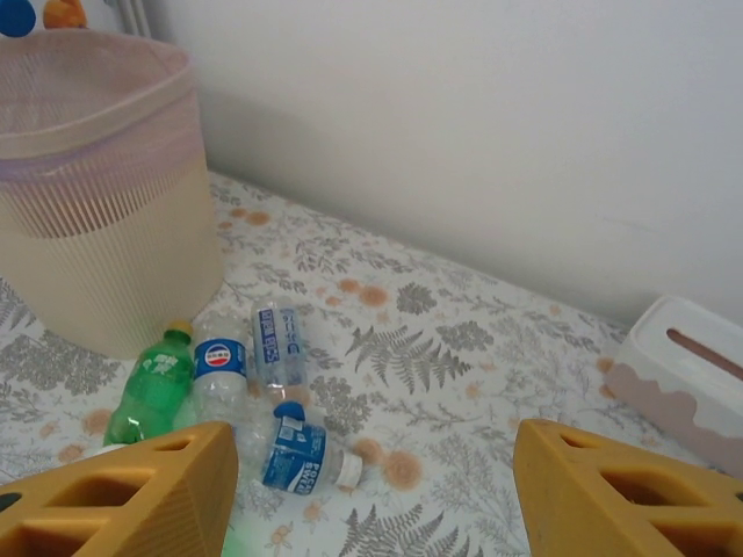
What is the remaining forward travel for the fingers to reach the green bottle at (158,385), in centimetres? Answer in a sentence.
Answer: The forward distance from the fingertips along the gripper's axis to the green bottle at (158,385) is 30.3 centimetres.
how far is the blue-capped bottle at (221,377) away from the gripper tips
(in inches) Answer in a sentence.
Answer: The separation between the fingertips and the blue-capped bottle at (221,377) measures 16.7 inches.
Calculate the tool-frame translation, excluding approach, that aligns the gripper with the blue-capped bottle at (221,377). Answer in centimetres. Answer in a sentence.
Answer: The sideways and vertical offset from the gripper's axis to the blue-capped bottle at (221,377) is 16.0 centimetres left and 23.5 centimetres down.
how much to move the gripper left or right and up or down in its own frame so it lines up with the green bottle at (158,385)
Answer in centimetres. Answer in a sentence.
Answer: To center the green bottle at (158,385) on the tool axis, the gripper moves 22.2 centimetres left and 23.6 centimetres down.
